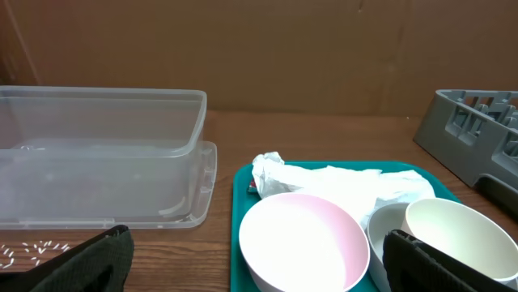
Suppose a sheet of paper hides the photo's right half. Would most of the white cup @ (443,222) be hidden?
yes
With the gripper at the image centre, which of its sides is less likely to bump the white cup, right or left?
left
